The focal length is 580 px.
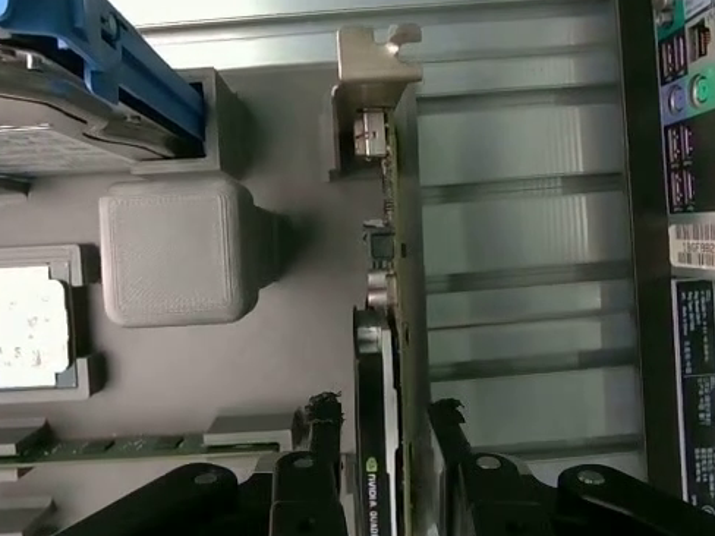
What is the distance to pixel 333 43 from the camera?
249 mm

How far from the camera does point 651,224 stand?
0.239 metres

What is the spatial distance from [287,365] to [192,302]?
0.146 meters

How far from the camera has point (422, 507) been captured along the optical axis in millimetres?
188

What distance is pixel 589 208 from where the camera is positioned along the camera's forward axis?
0.253m

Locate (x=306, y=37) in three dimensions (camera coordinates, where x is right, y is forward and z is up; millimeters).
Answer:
(-22, 249, 101)

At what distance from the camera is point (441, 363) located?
10.20 inches

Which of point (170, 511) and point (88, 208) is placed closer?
point (170, 511)

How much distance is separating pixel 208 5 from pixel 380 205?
11.6 centimetres

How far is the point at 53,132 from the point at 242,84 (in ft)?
0.366

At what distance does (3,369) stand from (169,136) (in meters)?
0.128

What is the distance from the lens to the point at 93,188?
244 millimetres

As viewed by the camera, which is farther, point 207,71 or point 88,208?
point 88,208

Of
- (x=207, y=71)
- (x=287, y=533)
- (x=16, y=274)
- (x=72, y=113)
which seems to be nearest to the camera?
(x=287, y=533)

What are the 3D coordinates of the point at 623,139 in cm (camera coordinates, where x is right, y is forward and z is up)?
(11.1, 23.9, 5.4)

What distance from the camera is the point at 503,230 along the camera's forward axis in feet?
0.834

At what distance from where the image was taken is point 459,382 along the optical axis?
0.259 meters

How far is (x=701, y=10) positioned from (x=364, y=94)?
144mm

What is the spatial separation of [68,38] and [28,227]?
0.562 feet

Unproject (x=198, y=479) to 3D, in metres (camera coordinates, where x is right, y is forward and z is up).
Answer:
(-0.027, 0.100, -0.037)

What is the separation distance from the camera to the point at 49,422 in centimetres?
24.9

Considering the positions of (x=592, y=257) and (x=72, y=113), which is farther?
(x=592, y=257)

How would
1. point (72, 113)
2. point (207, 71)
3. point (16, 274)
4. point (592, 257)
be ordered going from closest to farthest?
point (72, 113) → point (207, 71) → point (16, 274) → point (592, 257)
